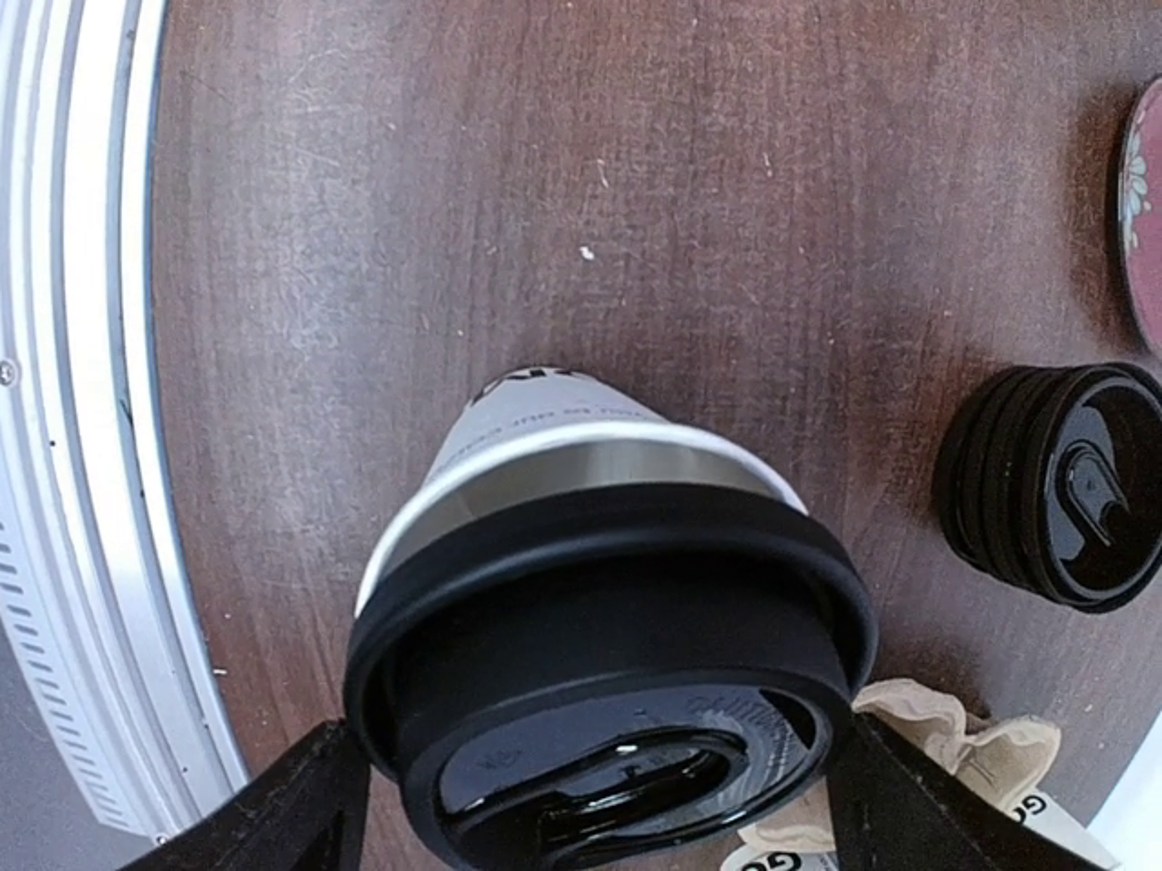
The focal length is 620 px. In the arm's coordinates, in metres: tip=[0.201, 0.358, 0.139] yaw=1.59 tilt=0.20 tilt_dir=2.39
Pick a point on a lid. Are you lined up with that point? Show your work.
Lid: pixel (603, 675)
Spot straight below the gripper: (599, 760)
Offset right in the picture ≈ -0.001 m
Offset up in the picture ≈ 0.033 m
Picture right, in the arm's axes = (cos(yaw), sin(yaw)) = (cos(1.59), sin(1.59)) = (-0.019, 1.000)
Picture up, in the arm's axes = (-sin(yaw), cos(yaw)) = (-1.000, -0.019)
Move = offset right * picture right + offset up * picture up = -0.001 * (-0.019, 1.000) + 0.033 * (-1.000, -0.019) = (-0.033, -0.002) m
New position = tip + move = (0.201, 0.358) + (-0.033, -0.002) = (0.168, 0.356) m
Distance to move = sqrt((-0.033)^2 + (-0.002)^2) = 0.033 m
Lined up (within 0.02 m)? 0.033 >= 0.02, so no
